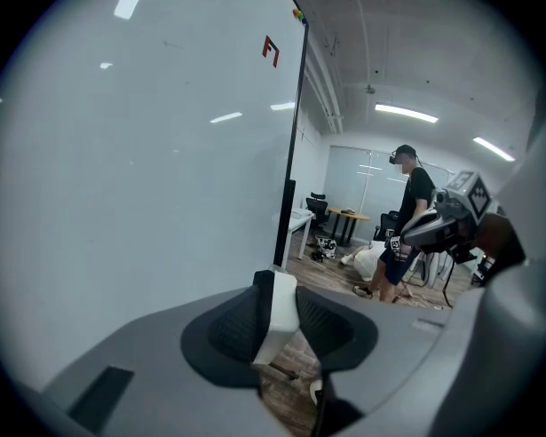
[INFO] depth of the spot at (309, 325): 7.5 centimeters
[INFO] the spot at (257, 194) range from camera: 24.7 centimeters
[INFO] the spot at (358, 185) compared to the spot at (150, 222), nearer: the spot at (150, 222)
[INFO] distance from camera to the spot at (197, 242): 15.9 centimeters
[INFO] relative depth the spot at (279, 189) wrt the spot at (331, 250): -202.8 centimeters
